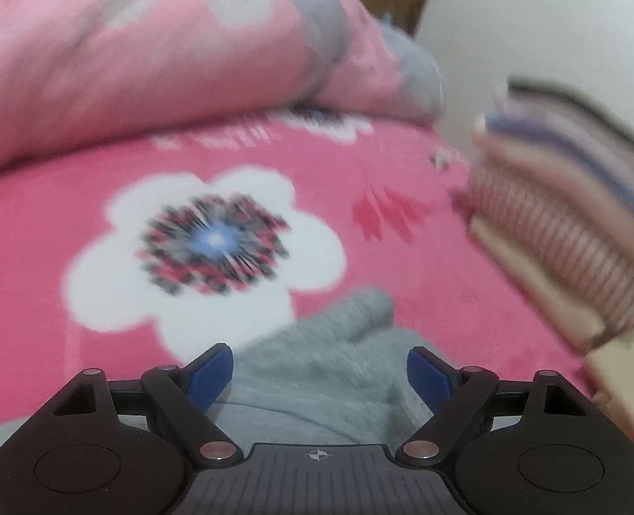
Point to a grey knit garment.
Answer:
[342,330]

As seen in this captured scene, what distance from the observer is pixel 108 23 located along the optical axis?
0.266 metres

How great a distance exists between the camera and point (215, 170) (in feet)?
1.198

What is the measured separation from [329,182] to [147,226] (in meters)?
0.224

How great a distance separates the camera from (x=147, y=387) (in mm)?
82

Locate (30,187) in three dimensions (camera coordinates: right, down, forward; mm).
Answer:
(-306, -79, 267)

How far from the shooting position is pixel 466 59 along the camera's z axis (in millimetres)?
1350

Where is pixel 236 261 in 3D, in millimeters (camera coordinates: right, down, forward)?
(-65, 3, 274)

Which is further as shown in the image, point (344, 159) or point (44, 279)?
point (344, 159)

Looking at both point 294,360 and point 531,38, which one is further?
point 531,38

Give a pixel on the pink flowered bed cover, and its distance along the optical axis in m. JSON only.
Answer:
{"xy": [410, 267], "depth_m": 0.331}

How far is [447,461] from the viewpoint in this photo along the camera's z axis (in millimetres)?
59

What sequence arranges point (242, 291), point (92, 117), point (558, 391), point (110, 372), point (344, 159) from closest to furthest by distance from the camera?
1. point (558, 391)
2. point (110, 372)
3. point (242, 291)
4. point (92, 117)
5. point (344, 159)

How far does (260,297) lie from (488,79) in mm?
1554

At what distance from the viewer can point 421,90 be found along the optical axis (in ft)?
2.296

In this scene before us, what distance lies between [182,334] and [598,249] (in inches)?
15.23

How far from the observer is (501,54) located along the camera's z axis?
1.175 meters

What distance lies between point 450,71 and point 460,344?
5.414ft

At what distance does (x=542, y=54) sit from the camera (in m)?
1.000
